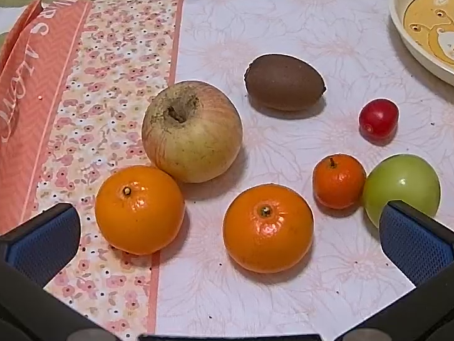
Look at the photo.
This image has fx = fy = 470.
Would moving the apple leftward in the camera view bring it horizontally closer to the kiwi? no
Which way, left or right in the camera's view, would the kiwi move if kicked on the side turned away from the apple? left
